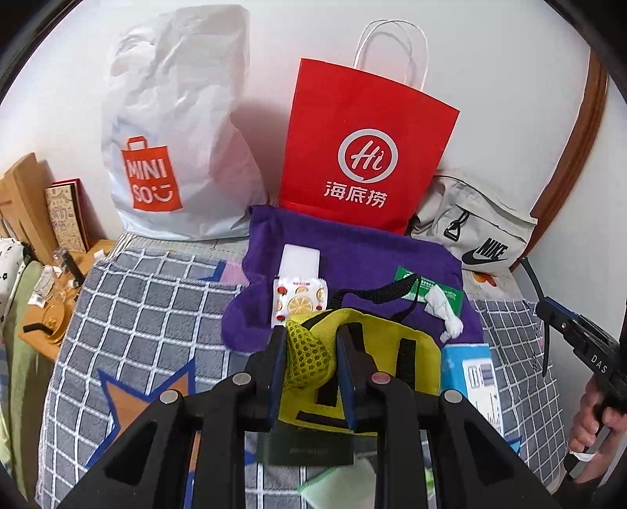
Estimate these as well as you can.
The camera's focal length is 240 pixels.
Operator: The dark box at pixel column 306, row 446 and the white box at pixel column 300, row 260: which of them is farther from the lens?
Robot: The white box
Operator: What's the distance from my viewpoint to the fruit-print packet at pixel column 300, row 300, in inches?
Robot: About 10.9 in
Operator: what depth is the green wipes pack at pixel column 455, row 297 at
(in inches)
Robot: About 13.4 in
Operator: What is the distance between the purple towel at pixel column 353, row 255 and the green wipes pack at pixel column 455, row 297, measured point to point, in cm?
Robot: About 18.6 cm
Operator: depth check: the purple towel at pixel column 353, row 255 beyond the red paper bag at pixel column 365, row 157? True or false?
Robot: True
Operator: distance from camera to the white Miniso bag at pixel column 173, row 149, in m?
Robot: About 0.199 m
